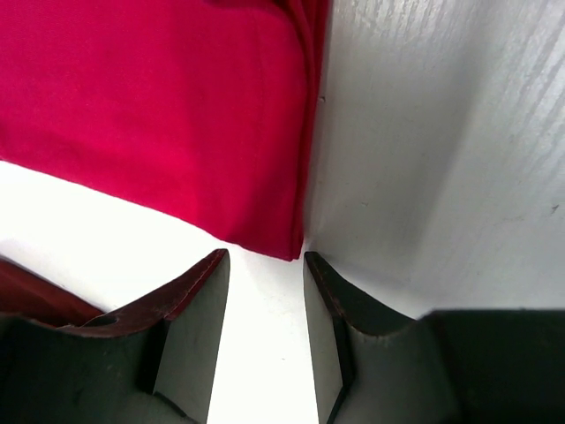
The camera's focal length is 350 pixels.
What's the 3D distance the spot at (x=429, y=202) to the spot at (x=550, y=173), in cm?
They're about 3.2 cm apart.
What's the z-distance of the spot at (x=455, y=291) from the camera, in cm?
About 12.8 cm from the camera.
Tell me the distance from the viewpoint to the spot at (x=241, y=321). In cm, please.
That's 21.0 cm.
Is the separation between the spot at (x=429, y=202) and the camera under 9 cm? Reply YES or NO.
NO.
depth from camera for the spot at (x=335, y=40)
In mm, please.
It's 97 mm away.
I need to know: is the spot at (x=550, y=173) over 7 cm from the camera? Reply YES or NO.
YES.
